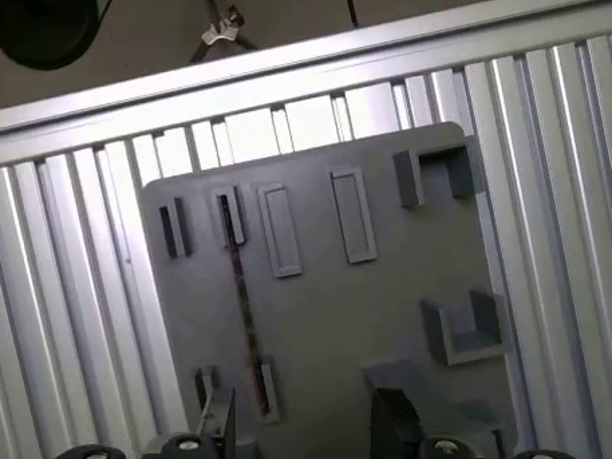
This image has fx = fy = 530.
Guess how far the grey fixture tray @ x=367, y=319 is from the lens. Approx. 0.339 meters
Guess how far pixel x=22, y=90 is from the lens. Approx. 1.110 meters
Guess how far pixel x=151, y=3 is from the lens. Approx. 1.119 meters
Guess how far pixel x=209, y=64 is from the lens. Approx. 0.337 meters
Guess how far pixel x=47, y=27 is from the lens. Approx. 1.080 meters
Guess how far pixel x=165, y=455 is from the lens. Approx. 0.103 meters
